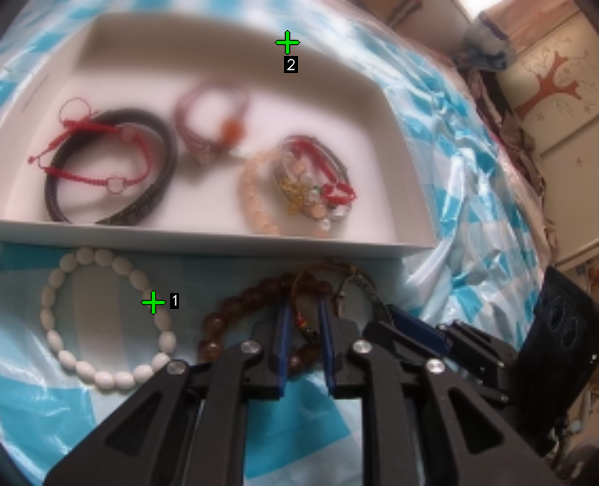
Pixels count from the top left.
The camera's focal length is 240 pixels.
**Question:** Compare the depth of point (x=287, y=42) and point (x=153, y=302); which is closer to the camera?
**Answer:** point (x=153, y=302)

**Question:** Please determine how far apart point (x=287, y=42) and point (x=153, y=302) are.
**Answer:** about 21.7 centimetres

